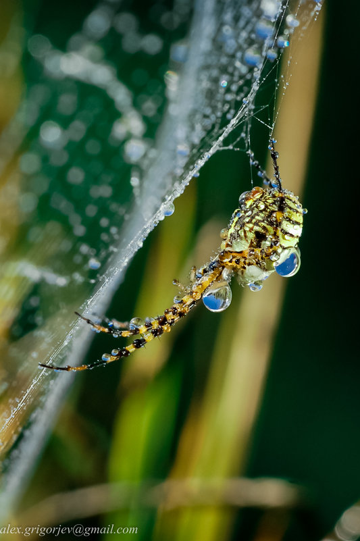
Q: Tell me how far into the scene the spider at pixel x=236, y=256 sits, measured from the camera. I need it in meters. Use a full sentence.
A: Relative to the camera, the spider at pixel x=236, y=256 sits at a depth of 0.057 metres.
